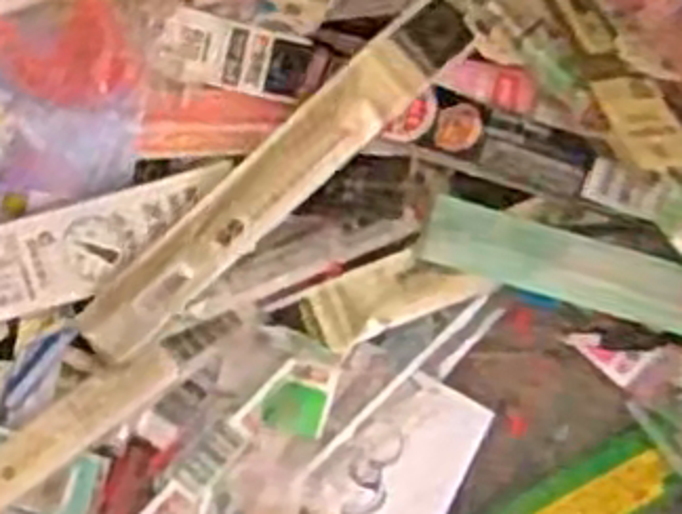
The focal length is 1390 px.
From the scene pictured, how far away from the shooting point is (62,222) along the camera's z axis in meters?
0.499

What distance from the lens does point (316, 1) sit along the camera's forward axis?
1.610 feet

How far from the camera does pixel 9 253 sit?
499mm

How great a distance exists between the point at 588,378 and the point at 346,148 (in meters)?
0.131

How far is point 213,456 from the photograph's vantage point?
51.2cm

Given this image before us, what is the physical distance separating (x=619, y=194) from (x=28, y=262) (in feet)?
0.720

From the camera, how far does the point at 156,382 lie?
51.1cm

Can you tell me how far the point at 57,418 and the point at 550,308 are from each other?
191 millimetres

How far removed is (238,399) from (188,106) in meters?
0.111

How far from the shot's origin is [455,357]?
539 millimetres

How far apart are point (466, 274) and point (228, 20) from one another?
5.29 inches

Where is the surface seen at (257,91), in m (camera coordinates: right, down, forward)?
(-0.030, -0.060, 0.498)

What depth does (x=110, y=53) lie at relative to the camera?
48.1cm

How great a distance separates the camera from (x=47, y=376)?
51.8 centimetres

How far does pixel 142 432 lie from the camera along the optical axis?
0.523 metres

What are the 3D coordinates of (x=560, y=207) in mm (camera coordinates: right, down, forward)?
(82, -19, 528)

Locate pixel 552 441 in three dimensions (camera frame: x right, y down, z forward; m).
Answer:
(0.079, 0.069, 0.539)

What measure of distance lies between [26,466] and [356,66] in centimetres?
18.6

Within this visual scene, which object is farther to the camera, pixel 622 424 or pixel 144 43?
pixel 622 424
